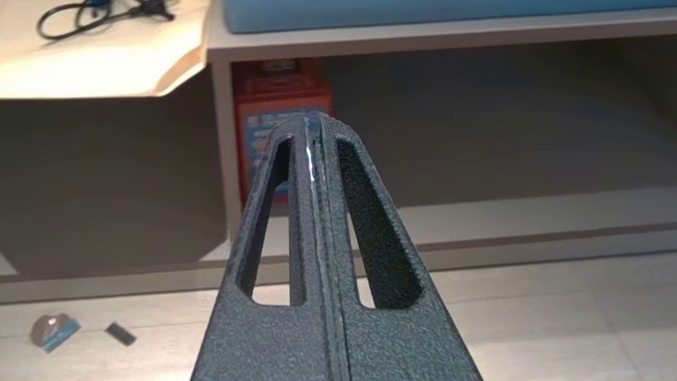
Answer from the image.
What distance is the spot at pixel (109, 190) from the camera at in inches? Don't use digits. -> Thirty-five inches
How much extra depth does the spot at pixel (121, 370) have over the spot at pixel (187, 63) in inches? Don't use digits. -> Nine inches
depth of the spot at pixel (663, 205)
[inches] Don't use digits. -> Thirty-eight inches
